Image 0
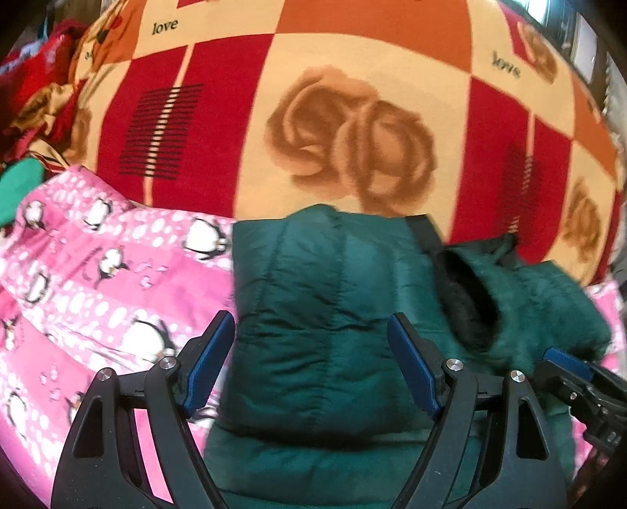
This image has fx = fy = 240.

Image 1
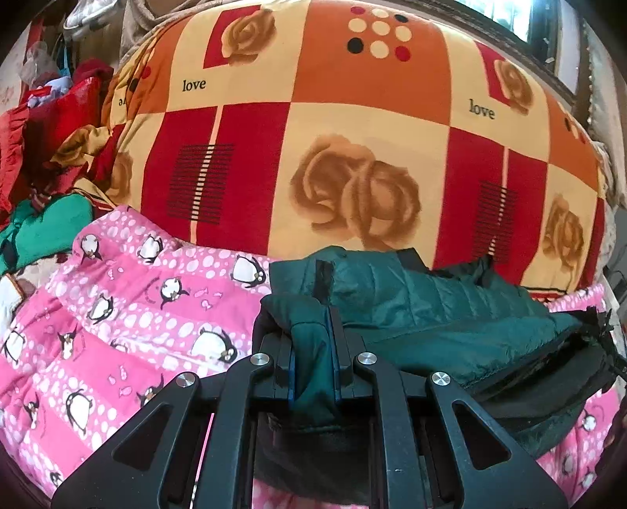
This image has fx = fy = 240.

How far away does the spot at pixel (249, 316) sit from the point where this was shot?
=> 28.5 centimeters or so.
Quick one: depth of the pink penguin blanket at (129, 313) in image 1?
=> Its depth is about 24.6 centimeters.
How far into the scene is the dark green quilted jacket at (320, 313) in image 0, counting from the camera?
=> Roughly 15.3 centimeters.
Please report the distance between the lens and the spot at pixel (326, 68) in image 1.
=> The camera is 29.9 centimeters from the spot at pixel (326, 68) in image 1.
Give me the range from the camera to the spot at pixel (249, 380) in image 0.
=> 11.9 centimeters.
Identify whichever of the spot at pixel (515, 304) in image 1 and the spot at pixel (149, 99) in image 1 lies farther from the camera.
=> I think the spot at pixel (149, 99) in image 1.
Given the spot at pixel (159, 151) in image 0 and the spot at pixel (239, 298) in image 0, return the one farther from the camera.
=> The spot at pixel (159, 151) in image 0 is further.
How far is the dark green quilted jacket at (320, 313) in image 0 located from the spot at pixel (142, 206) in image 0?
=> Just about 28.9 centimeters.
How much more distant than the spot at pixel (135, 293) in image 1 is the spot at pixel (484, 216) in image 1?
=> It's 5.6 centimeters farther away.
